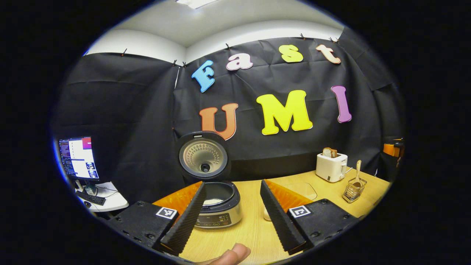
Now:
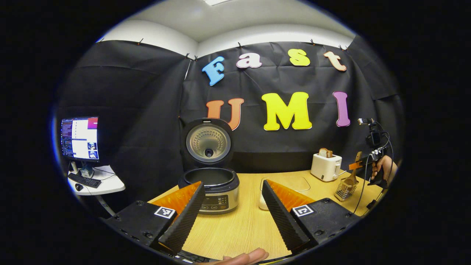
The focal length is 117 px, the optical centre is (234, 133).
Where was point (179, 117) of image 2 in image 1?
[173, 129]
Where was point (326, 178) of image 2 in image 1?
[333, 179]
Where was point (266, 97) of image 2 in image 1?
[261, 99]
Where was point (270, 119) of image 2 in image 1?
[267, 122]
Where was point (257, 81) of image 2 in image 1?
[250, 82]
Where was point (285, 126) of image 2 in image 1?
[285, 129]
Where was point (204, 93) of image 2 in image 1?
[195, 101]
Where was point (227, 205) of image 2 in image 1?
[229, 222]
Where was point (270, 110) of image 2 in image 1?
[267, 113]
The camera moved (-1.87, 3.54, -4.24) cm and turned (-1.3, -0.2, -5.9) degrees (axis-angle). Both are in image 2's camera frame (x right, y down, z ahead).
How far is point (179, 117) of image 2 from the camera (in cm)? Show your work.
In image 1: (173, 129)
Lens distortion: too large to triangulate
Depth: about 96.3 cm
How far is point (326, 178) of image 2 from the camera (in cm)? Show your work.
In image 1: (333, 179)
Lens distortion: too large to triangulate
Depth: about 42.1 cm
